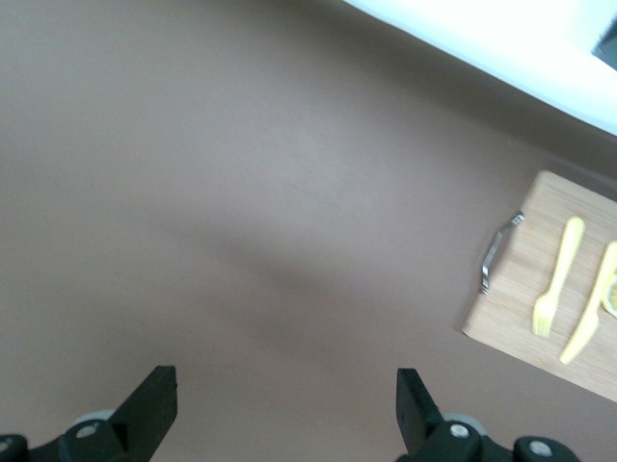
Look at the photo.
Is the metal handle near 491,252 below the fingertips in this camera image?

No.

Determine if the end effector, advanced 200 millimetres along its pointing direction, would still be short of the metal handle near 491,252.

yes

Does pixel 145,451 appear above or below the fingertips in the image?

In the image, pixel 145,451 is below the fingertips.

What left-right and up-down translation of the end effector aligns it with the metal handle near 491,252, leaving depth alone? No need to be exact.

That's 248 millimetres to the right and 10 millimetres up.

